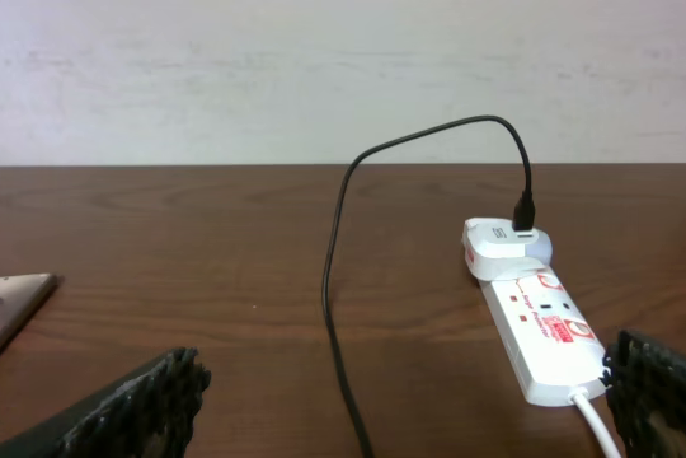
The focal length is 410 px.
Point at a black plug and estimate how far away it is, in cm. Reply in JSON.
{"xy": [526, 209], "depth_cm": 34.2}
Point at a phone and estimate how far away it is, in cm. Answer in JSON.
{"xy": [18, 293], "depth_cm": 34.5}
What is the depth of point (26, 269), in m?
0.389
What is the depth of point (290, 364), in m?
0.298
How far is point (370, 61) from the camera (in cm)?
54.3
